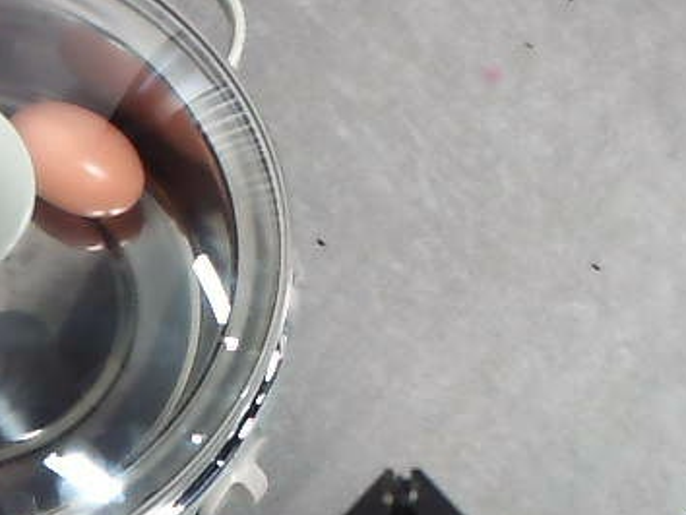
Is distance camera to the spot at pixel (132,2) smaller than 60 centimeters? Yes
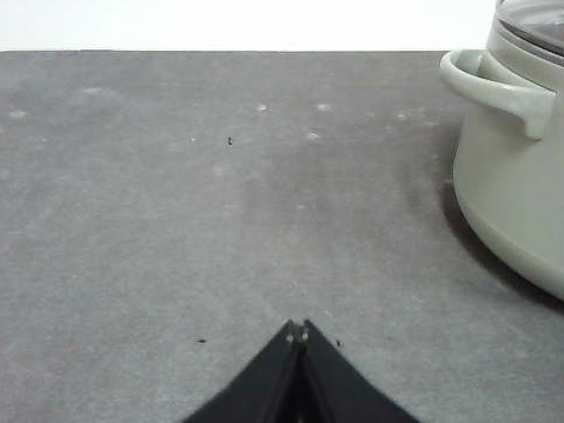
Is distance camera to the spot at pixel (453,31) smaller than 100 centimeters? Yes
